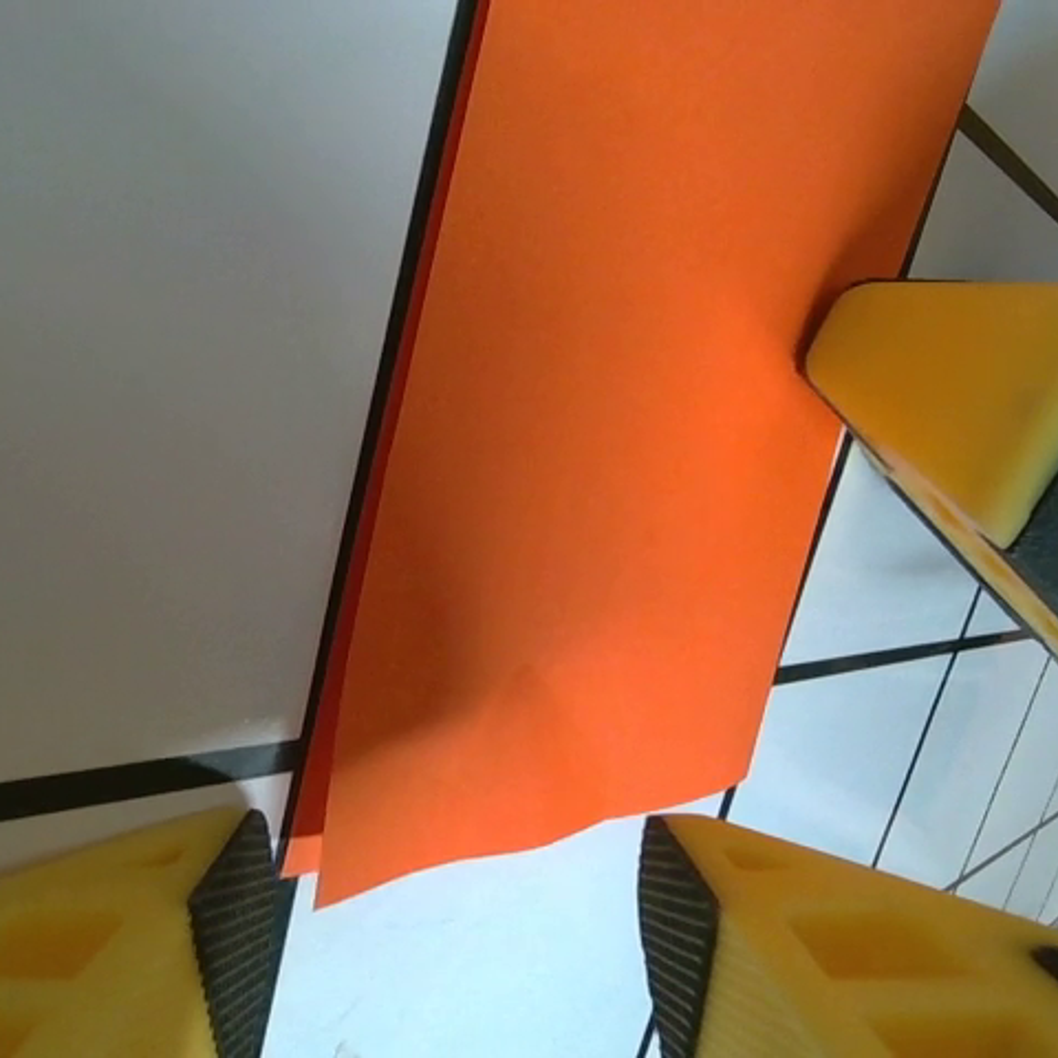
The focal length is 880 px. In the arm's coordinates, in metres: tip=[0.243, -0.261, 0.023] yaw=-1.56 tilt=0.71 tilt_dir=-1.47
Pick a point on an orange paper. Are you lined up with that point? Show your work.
Orange paper: at (679, 175)
Where the gripper would land if lowered straight down: (380, 787)
Error right in the image ≈ 0.046 m
Error up in the image ≈ 0.068 m
Image right, in the arm's axes = (cos(yaw), sin(yaw)) = (cos(-1.56), sin(-1.56)) = (0.011, -1.000)
Image up, in the arm's axes = (-sin(yaw), cos(yaw)) = (1.000, 0.011)
Move = error right × image right + error up × image up = 0.046 × (0.011, -1.000) + 0.068 × (1.000, 0.011) = (0.069, -0.045) m
New position = tip + move = (0.243, -0.261) + (0.069, -0.045) = (0.312, -0.306) m
Length of the move = √(0.069² + (-0.045)²) = 0.082 m
Lined up (within 0.02 m)? 0.082 ≥ 0.02, so no
